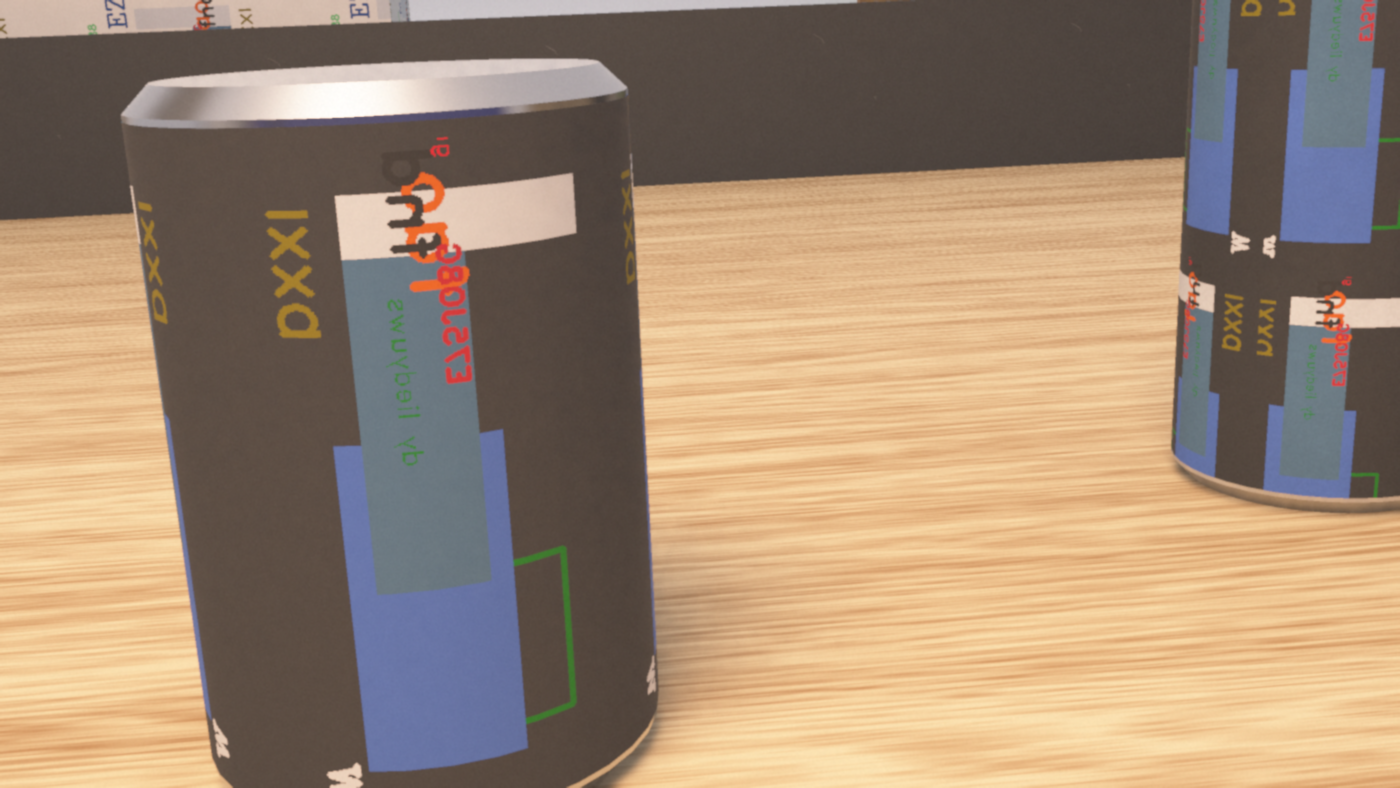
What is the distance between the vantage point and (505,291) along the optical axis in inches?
7.69

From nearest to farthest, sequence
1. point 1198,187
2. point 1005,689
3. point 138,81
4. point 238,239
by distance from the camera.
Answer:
point 238,239, point 1005,689, point 1198,187, point 138,81

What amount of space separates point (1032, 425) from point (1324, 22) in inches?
5.50

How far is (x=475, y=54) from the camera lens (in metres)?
0.928

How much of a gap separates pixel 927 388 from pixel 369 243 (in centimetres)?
28.3

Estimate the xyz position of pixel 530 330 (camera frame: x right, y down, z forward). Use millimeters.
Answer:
(-23, -9, 199)

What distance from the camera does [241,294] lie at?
0.629ft

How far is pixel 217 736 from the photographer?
0.223 m

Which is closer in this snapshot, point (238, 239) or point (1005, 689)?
point (238, 239)

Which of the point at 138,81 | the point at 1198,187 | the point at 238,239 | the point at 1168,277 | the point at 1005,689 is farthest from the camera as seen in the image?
the point at 138,81

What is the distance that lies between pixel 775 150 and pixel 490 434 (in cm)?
78.9

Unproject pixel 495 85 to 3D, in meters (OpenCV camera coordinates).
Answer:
(-0.027, -0.041, 0.192)

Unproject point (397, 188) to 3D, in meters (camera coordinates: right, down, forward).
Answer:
(-0.039, -0.026, 0.186)

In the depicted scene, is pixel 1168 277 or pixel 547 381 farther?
pixel 1168 277

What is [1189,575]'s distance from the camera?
29.9 cm

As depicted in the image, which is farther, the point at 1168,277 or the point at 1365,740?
the point at 1168,277

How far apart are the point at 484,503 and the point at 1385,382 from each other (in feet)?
0.706

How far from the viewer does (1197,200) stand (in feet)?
1.101

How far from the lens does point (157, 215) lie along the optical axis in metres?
0.197

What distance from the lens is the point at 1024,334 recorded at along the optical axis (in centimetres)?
51.1

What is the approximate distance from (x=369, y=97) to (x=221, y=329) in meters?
0.038

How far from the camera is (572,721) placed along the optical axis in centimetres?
21.6

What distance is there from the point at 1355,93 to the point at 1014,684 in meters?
0.148
